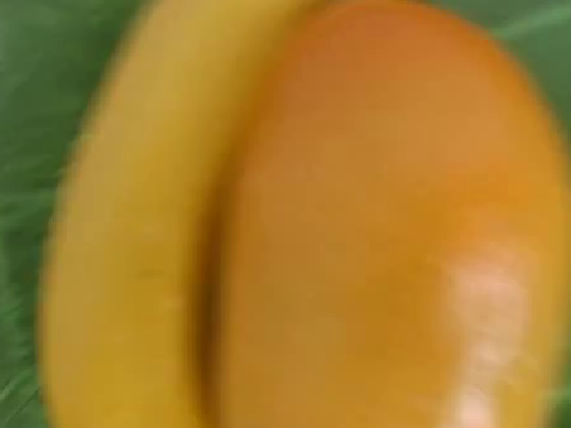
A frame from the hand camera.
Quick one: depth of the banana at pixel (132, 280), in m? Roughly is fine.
The depth is 0.22 m.
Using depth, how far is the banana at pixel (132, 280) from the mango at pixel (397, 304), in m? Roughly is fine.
About 0.06 m, straight-line.
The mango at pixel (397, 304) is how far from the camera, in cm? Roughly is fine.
That's 18 cm.
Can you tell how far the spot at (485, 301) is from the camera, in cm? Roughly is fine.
It's roughly 18 cm from the lens.
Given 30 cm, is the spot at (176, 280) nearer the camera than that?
Yep.
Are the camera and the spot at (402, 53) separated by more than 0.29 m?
Nope.
